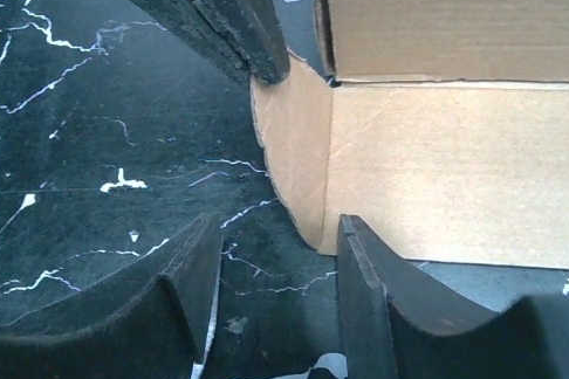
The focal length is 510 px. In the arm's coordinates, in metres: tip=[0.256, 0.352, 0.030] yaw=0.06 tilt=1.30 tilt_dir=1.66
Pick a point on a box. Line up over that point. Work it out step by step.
Box: pixel (550, 128)
Where the gripper would land: (280, 237)
Gap right in the picture ≈ 0.088 m
Gap up in the picture ≈ 0.031 m
Picture right, in the arm's axes = (cos(yaw), sin(yaw)) = (cos(0.06), sin(0.06)) = (0.998, 0.060)
Picture up, in the arm's axes = (-sin(yaw), cos(yaw)) = (-0.060, 0.998)
Move = gap right × picture right + gap up × picture up = 0.088 × (0.998, 0.060) + 0.031 × (-0.060, 0.998) = (0.086, 0.036) m
New position = tip + move = (0.256, 0.352) + (0.086, 0.036) = (0.342, 0.388) m
Distance to move = √(0.086² + 0.036²) = 0.093 m
Already lined up (within 0.02 m)? 0.093 ≥ 0.02, so no
